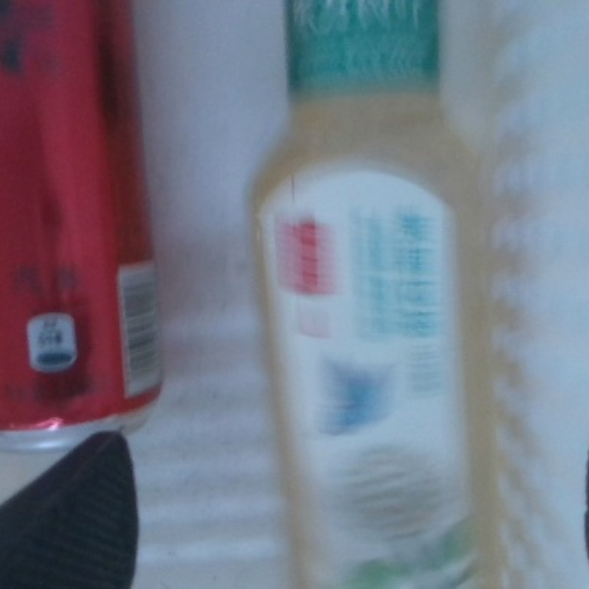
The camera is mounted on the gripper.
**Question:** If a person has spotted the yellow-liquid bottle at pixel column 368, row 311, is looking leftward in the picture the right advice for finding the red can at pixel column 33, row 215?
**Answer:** yes

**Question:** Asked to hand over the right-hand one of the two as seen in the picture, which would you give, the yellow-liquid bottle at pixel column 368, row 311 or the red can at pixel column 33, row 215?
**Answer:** the yellow-liquid bottle

